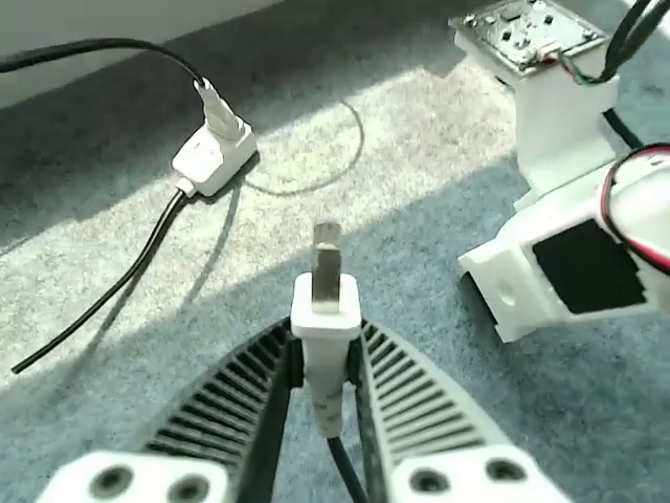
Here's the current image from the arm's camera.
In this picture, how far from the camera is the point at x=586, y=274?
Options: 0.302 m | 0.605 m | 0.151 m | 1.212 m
0.151 m
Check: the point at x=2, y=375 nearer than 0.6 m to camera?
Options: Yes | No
Yes
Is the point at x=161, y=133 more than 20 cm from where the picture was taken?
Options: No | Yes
Yes
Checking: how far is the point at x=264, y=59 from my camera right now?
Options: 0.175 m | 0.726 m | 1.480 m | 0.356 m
0.356 m
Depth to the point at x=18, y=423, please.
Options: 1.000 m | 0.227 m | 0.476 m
0.227 m
